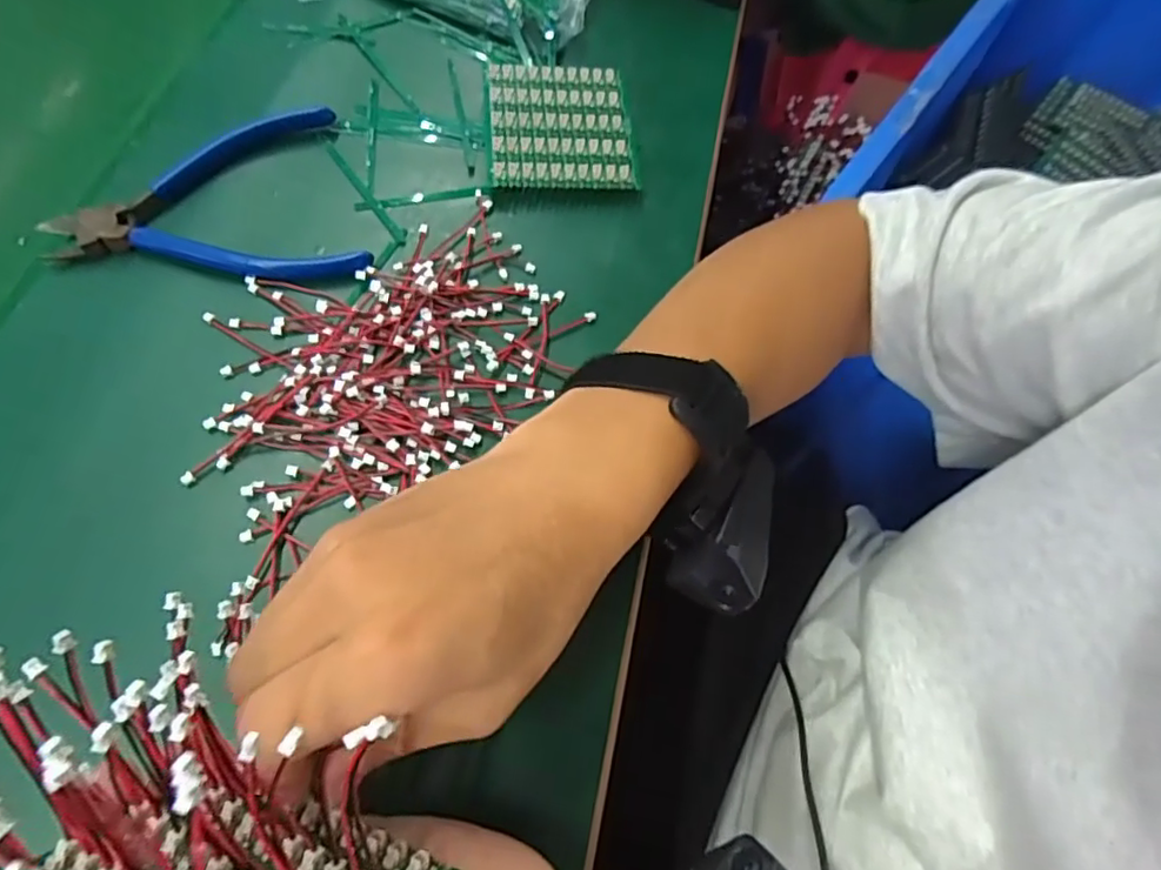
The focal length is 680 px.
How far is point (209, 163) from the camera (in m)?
0.327
